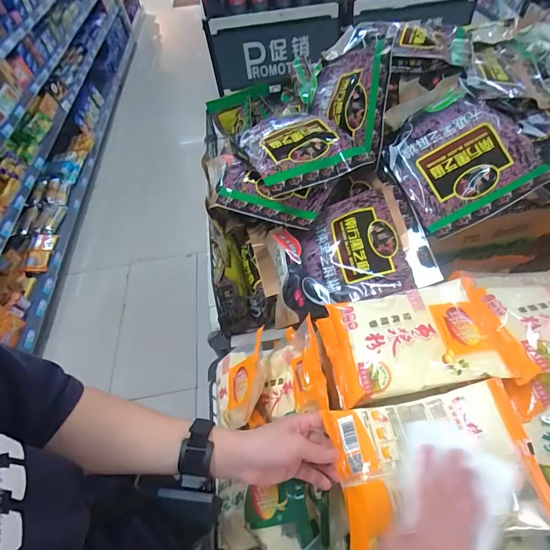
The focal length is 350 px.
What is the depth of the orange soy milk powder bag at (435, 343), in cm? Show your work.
Opposite edges: (333, 378), (518, 344)
True size ≈ 28.0 cm
Size in pixels = √((518 - 333)² + (378 - 344)²) = 188 px
Depth = focal length · true size / size in pixels = 350 · 28.0 / 188 = 52.1 cm
